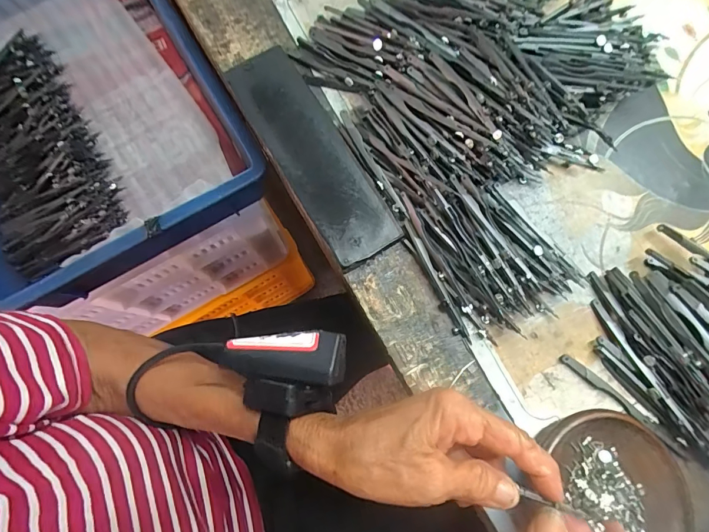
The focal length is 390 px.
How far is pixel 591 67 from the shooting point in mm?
331

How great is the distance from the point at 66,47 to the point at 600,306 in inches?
25.35

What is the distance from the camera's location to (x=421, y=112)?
0.316 meters

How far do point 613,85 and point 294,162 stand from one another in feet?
0.903

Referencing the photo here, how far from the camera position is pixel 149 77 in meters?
0.474

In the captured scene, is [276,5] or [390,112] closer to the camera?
[390,112]

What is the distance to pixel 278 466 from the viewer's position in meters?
0.368

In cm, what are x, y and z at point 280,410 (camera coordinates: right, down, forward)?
(-4.0, 7.8, 20.8)

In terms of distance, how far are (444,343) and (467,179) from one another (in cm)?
13.0

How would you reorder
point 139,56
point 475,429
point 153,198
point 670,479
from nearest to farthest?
point 475,429
point 670,479
point 153,198
point 139,56

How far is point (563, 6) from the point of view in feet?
1.221

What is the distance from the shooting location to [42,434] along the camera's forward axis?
228mm

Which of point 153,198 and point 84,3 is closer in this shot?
point 153,198

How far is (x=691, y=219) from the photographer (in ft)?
1.073

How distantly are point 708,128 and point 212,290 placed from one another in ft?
2.165

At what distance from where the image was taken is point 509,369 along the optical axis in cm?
29.5

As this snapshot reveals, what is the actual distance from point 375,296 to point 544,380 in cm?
14.2

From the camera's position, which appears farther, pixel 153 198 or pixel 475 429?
pixel 153 198

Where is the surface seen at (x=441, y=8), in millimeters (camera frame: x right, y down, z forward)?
(80, -235, 353)

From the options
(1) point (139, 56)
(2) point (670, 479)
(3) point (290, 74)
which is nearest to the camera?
(2) point (670, 479)

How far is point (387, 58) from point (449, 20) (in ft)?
0.230

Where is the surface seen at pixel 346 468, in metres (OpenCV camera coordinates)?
(-0.004, 0.103, 0.196)

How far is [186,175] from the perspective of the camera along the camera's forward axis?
441mm
